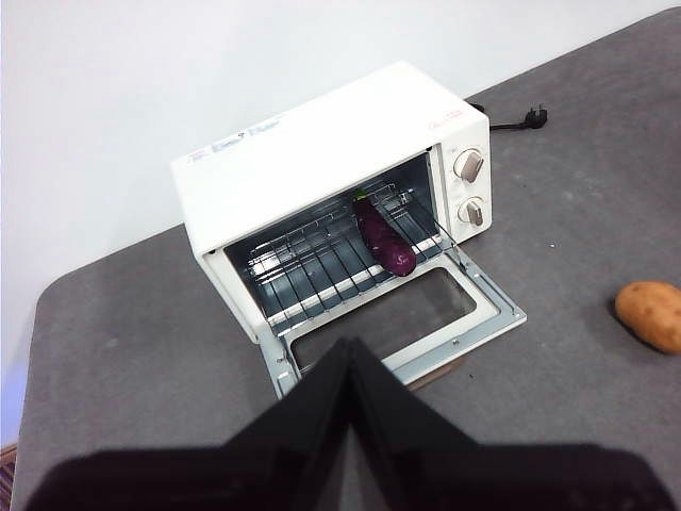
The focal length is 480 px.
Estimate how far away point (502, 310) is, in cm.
55.6
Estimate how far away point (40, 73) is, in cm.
68.0
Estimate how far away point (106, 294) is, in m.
0.817
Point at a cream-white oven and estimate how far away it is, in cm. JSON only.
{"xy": [319, 138], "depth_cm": 59.9}
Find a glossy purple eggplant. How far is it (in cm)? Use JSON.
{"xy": [383, 237], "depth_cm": 58.3}
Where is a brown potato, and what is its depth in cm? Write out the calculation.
Location: (650, 316)
Edges: (646, 281), (646, 343)
Apparent size = 343 - 281 = 62 px
True size ≈ 6.6 cm
Distance = focal length · true size / apparent size = 480 · 6.6 / 62 = 51.1 cm
